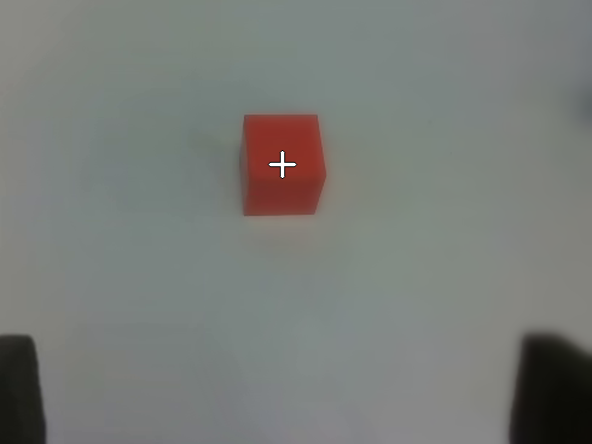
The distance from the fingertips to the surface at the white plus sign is 0.224 m.
